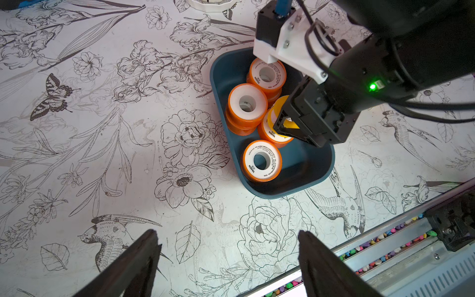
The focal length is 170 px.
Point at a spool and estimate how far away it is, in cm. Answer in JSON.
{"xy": [258, 173], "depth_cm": 28.6}
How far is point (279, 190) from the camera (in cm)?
26.4
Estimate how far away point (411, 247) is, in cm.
30.6
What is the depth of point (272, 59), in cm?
21.5
